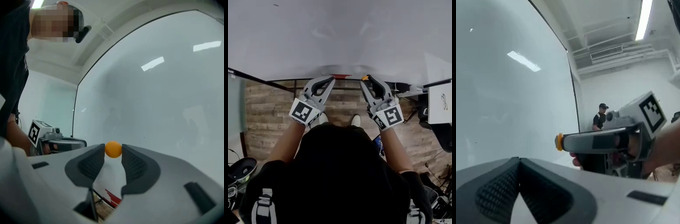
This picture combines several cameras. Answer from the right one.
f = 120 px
**How far off is the point at (596, 21) from whoever took this picture, in feet? Roughly is fine.**
About 8ft

**Please compare the point at (627, 46) and the magnet seen at (559, 142) and say which is nearer to the camera.**
The magnet seen at (559, 142)

**Which is nearest the camera out of the point at (606, 23) and the point at (579, 78)?**
The point at (606, 23)

**Is it more than 1.1ft from the camera to the point at (571, 151)? (Y/N)**
N

**Calculate the distance from the point at (596, 21) to the magnet seen at (559, 142). In feet, please. Roughly is fine.**
About 11ft

**Find out if the point at (512, 117) is farther than 1ft from the camera
(Y/N)**
N

